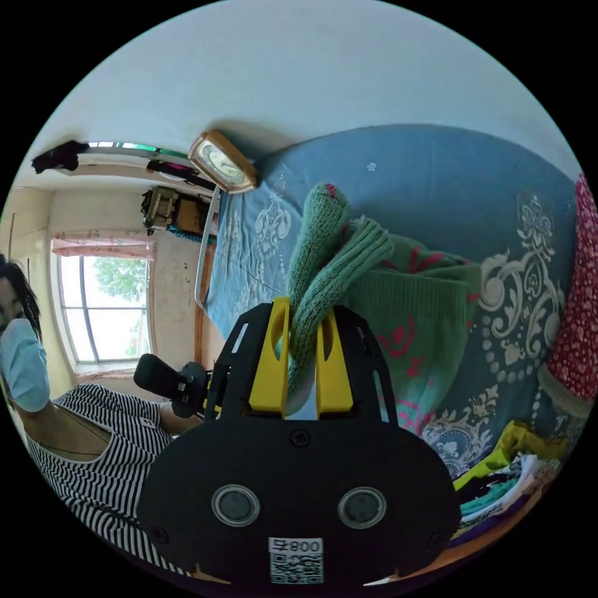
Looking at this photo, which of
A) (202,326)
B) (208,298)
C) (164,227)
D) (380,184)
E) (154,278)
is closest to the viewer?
(380,184)

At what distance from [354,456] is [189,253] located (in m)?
4.518

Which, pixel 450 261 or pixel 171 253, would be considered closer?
pixel 450 261

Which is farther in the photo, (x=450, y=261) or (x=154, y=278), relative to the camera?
(x=154, y=278)

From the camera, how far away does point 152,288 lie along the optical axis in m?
3.158

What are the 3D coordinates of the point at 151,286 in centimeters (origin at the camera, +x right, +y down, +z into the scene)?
(-347.2, -39.5, 312.8)

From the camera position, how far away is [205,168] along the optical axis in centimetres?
93.6

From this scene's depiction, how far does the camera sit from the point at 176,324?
388.9 cm

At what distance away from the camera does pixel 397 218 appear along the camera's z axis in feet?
1.338

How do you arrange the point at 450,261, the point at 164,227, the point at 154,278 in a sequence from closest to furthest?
the point at 450,261 → the point at 164,227 → the point at 154,278

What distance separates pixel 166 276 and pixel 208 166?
344.9 cm

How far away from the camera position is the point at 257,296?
0.909 metres

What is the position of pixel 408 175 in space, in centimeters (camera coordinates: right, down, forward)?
(30.7, -36.5, 36.0)

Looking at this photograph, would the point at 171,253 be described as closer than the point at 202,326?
Yes

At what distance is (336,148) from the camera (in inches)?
20.39

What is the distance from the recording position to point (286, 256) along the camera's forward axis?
74.0 centimetres

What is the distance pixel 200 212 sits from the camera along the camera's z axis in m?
2.573

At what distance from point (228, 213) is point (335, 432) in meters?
1.524

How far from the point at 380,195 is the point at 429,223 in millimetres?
173

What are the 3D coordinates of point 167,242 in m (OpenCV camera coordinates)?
(-2.940, -1.333, 3.037)

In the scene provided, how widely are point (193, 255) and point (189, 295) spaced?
1027 mm

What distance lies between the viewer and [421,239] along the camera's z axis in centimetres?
36.9

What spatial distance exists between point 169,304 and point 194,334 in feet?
3.760
